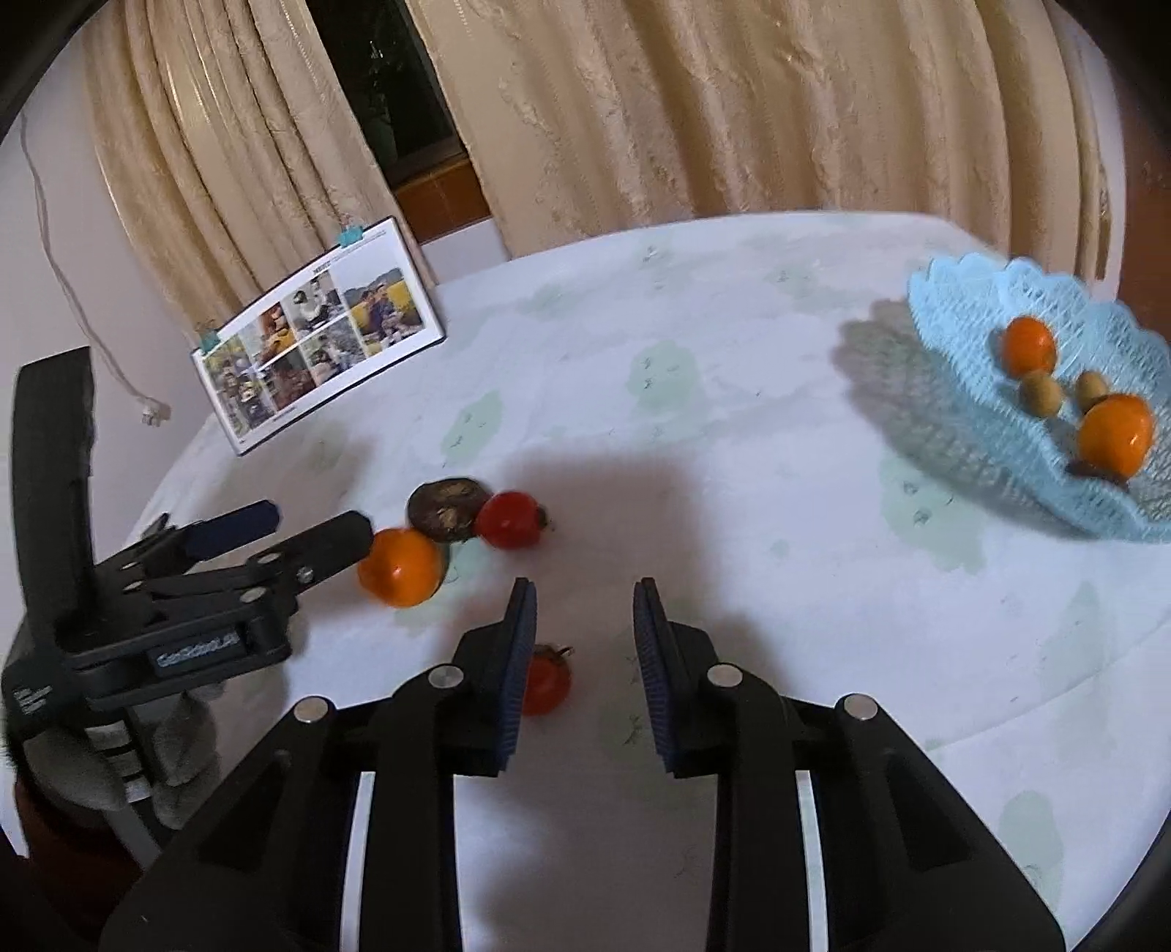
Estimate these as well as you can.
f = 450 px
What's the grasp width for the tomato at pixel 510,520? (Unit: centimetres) About 2.8 centimetres
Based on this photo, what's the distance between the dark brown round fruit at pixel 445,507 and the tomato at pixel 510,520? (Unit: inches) About 1.3 inches
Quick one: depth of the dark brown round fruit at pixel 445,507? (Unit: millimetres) About 196 millimetres
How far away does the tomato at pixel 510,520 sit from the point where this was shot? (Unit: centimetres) About 18.5 centimetres
